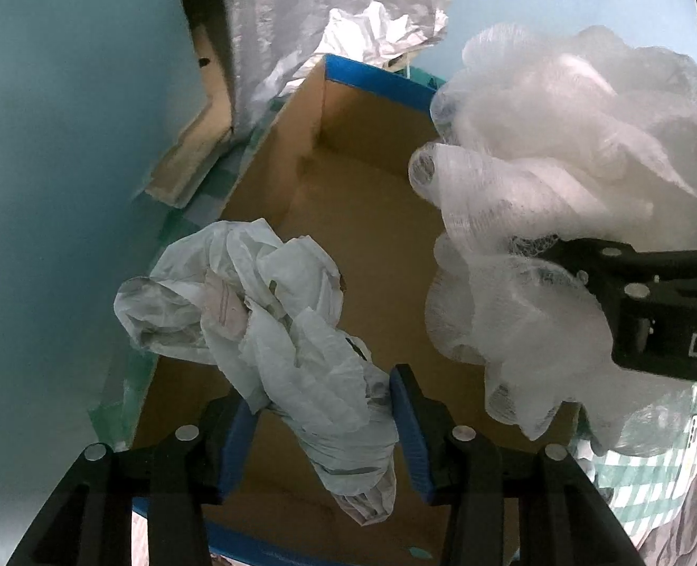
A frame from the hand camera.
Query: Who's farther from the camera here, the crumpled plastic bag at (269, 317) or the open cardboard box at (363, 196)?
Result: The open cardboard box
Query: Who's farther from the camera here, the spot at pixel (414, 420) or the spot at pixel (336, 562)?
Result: The spot at pixel (336, 562)
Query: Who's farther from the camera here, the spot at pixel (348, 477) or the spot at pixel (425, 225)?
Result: The spot at pixel (425, 225)
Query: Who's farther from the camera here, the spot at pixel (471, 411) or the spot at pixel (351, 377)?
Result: The spot at pixel (471, 411)
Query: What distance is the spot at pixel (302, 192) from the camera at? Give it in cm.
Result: 27.3 cm
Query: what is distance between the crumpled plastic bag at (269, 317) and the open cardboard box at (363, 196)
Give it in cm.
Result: 20.5 cm
